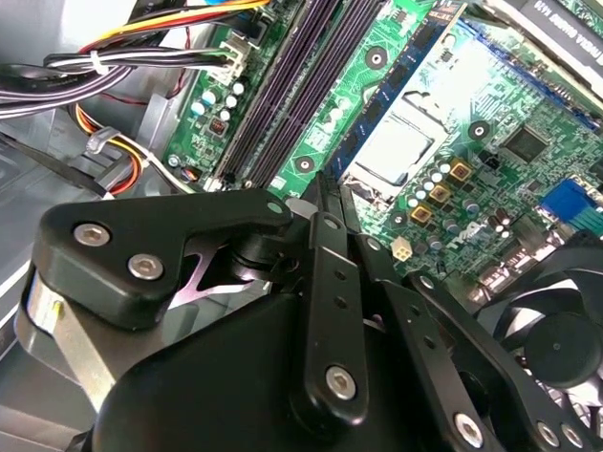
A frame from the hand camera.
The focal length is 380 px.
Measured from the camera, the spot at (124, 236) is 7.6 centimetres away.
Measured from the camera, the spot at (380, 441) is 6.4 centimetres away.
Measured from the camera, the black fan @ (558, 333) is 18.3 centimetres away.
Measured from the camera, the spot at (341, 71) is 20.7 centimetres away.
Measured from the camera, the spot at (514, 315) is 22.2 centimetres away.
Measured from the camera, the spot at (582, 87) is 14.1 centimetres away.
